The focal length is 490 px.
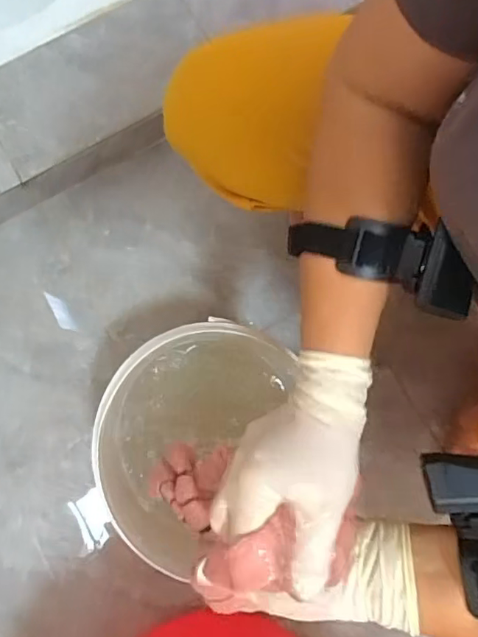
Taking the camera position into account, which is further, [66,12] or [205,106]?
[66,12]

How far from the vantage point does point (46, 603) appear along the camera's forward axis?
0.611m

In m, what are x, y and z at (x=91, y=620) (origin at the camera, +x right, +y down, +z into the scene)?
(-0.180, 0.351, 0.620)

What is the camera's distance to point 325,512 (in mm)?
314

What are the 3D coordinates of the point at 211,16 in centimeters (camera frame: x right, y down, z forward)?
(-3.7, -40.9, 61.2)

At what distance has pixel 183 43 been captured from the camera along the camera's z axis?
1.988 feet

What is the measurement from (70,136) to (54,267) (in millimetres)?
179

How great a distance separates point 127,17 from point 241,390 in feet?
1.615

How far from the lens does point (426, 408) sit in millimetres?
706

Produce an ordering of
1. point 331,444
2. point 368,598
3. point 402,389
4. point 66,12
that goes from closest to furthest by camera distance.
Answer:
1. point 331,444
2. point 368,598
3. point 66,12
4. point 402,389

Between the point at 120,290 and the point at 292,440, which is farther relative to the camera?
the point at 120,290

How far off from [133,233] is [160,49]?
0.811ft

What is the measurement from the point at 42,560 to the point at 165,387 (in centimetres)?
27.2

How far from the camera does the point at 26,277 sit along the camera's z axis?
2.091ft

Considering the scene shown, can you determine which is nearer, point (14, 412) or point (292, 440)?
point (292, 440)

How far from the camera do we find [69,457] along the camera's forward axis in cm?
63.1

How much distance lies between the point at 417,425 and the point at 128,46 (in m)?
0.619

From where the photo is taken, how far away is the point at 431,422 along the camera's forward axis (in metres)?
0.701

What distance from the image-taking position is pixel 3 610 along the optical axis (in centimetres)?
60.6

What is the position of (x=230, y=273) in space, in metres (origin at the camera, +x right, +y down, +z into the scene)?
(-0.014, -0.065, 0.673)

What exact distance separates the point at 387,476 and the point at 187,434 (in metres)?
0.285

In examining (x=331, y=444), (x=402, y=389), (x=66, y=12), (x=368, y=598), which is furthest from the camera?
(x=402, y=389)

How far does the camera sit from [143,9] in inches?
23.14
